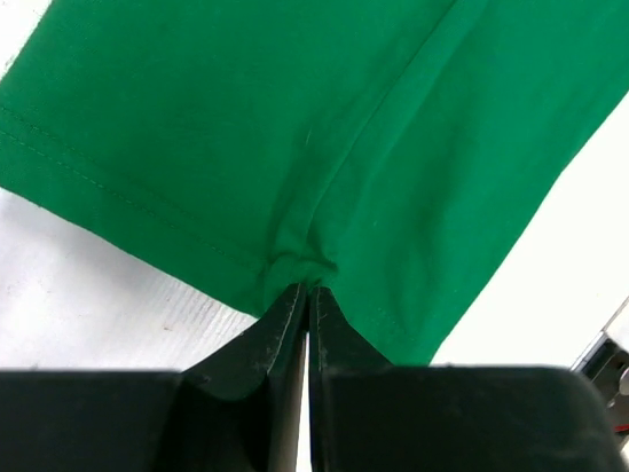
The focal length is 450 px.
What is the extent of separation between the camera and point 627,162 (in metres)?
0.236

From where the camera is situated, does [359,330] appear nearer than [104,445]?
No

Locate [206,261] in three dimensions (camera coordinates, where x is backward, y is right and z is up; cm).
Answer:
(-17.6, -4.2, -1.0)

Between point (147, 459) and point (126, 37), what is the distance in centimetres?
13.6

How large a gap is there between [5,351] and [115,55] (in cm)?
11.7

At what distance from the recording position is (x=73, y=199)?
15.2cm

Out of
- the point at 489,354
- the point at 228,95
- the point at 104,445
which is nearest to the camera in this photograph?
the point at 104,445

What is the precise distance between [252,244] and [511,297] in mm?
151

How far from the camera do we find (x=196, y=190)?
16.4 cm

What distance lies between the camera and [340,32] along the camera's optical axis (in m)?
0.161

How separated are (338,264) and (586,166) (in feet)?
0.475

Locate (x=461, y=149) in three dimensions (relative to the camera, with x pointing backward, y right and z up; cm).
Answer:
(-18.8, 6.2, 3.7)

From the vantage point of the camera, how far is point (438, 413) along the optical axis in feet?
0.106

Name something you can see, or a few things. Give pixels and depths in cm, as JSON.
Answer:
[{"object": "green t-shirt", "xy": [309, 101], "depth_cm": 16.7}]

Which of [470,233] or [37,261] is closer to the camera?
[37,261]

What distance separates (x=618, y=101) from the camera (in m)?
0.211

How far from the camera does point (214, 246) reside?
17.4cm

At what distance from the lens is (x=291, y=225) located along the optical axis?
0.582 ft
